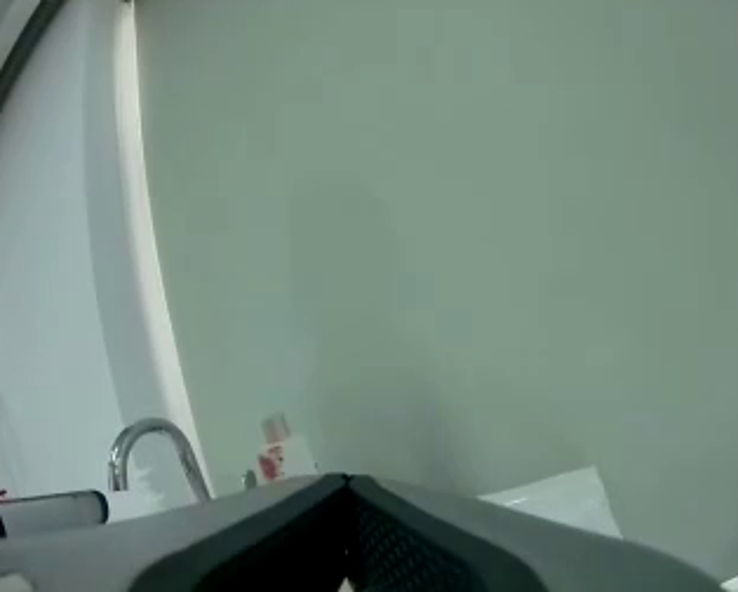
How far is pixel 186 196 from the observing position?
0.764 meters

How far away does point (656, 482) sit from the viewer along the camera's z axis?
39.4 cm

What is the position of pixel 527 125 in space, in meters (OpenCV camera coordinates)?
(0.237, -0.255, 0.481)

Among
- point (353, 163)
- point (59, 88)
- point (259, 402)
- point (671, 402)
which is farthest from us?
point (59, 88)

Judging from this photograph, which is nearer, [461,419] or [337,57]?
[461,419]

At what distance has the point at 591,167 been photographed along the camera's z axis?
0.447m

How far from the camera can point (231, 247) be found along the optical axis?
27.56 inches

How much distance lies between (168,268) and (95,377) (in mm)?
301

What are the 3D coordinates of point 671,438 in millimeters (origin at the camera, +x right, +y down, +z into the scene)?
(427, 195, 392)

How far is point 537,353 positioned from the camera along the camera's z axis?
474 millimetres

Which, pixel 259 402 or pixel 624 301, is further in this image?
pixel 259 402

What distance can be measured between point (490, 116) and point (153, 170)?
819mm

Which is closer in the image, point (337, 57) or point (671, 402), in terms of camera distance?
point (671, 402)

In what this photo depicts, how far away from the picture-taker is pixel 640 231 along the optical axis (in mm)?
421

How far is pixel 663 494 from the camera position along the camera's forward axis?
0.387 meters

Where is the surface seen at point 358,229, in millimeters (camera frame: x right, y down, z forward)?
(-17, -112, 586)

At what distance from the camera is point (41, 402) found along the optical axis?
0.657 m

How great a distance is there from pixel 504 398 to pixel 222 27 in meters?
1.043

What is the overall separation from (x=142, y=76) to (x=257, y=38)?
48.5 centimetres

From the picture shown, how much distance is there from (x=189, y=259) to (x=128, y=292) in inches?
6.75

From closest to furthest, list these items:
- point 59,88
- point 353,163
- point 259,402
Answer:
point 353,163 < point 259,402 < point 59,88

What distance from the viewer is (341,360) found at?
0.591 metres

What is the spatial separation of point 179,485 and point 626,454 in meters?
0.685
